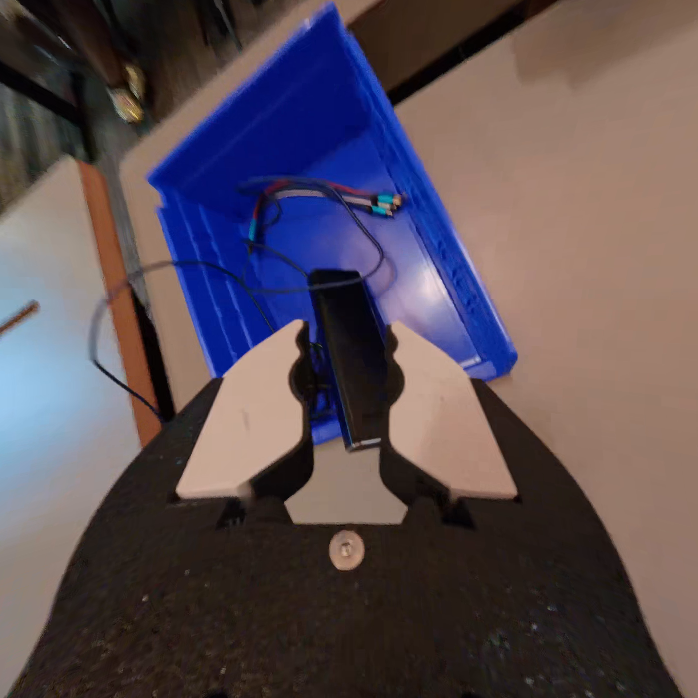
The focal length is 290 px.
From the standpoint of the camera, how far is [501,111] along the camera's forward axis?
0.861 feet

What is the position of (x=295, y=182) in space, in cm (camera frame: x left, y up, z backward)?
(5.9, 18.4, -32.5)

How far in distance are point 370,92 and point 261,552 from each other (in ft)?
0.907

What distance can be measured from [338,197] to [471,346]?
0.663 ft

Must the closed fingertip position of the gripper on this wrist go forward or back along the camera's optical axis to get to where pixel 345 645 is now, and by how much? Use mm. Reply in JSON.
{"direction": "back", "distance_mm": 104}

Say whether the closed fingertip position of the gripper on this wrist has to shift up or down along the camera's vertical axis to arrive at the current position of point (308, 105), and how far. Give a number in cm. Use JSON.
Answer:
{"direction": "up", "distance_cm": 21.0}

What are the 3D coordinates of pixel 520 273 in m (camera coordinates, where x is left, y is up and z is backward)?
(-0.151, 0.066, -0.257)

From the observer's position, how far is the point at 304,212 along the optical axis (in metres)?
0.331

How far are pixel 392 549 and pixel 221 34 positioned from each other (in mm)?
1948

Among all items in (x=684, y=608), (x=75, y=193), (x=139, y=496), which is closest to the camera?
(x=139, y=496)

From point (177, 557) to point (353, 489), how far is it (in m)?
0.290

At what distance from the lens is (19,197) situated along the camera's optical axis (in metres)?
1.877

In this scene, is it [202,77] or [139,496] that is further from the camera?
[202,77]

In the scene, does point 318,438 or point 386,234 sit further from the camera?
point 386,234

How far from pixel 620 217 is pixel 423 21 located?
0.264 m

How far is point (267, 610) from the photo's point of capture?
0.139 ft

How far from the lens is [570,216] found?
0.244 m

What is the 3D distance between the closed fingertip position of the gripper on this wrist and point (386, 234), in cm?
19.1

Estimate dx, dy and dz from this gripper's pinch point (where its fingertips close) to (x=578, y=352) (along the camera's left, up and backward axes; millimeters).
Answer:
(-190, -13, -99)

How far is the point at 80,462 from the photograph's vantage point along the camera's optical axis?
407 mm

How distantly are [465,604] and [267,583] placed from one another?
0.098 ft

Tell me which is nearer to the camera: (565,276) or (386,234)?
(565,276)

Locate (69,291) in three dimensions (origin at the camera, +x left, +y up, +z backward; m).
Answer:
(0.395, 0.081, -0.414)

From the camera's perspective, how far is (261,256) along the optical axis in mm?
352

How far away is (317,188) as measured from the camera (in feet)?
1.053

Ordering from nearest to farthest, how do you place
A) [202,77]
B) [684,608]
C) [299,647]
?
[299,647], [684,608], [202,77]

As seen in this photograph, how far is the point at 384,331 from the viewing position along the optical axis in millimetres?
296
